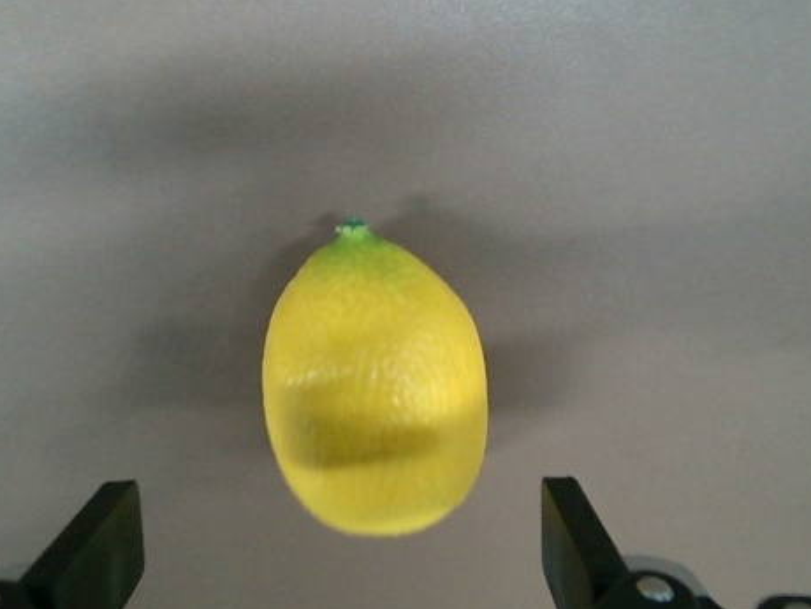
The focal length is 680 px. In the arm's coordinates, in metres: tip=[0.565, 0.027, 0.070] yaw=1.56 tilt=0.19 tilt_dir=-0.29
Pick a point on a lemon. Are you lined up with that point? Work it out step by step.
Lemon: pixel (375, 389)
Where the gripper would land: (348, 457)
Offset right in the image ≈ 0.007 m
Offset up in the image ≈ 0.018 m
Image right, in the arm's axes = (cos(yaw), sin(yaw)) = (cos(1.56), sin(1.56)) = (0.011, 1.000)
Image up, in the arm's axes = (-sin(yaw), cos(yaw)) = (-1.000, 0.011)
Move = offset right * image right + offset up * image up = 0.007 * (0.011, 1.000) + 0.018 * (-1.000, 0.011) = (-0.018, 0.007) m
Goal = tip + move = (0.565, 0.027) + (-0.018, 0.007) = (0.547, 0.034) m
Distance to move = sqrt((-0.018)^2 + 0.007^2) = 0.019 m
Lined up (within 0.02 m)? 0.019 < 0.02, so yes
